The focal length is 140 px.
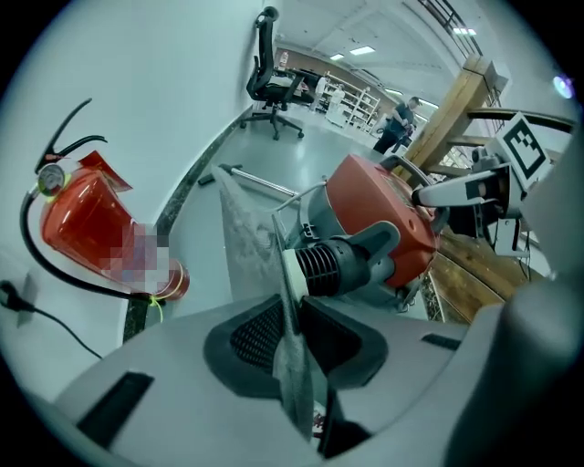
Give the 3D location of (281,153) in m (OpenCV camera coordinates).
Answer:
(-0.090, -0.617, 1.019)

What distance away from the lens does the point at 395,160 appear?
0.18 meters

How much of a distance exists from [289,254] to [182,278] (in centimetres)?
40.2

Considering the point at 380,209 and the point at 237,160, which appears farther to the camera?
the point at 237,160

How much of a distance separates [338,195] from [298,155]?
1.09 meters

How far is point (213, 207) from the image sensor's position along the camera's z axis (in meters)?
0.55

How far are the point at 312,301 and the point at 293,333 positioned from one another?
32 mm

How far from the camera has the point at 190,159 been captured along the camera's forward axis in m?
0.51

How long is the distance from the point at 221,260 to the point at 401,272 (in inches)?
19.35

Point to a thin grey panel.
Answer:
(252, 228)

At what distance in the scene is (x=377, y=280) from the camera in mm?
139

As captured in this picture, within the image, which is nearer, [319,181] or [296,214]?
[296,214]

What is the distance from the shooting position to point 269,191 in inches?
27.48

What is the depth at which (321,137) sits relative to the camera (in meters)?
1.63

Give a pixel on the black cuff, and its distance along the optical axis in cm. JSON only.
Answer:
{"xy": [333, 265], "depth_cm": 11.5}

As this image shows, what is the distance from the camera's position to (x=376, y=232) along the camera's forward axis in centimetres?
10.7

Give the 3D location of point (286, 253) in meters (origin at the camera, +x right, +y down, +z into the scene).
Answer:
(-0.006, 0.020, 0.117)

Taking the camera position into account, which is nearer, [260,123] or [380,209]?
[380,209]

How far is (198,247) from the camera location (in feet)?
1.45
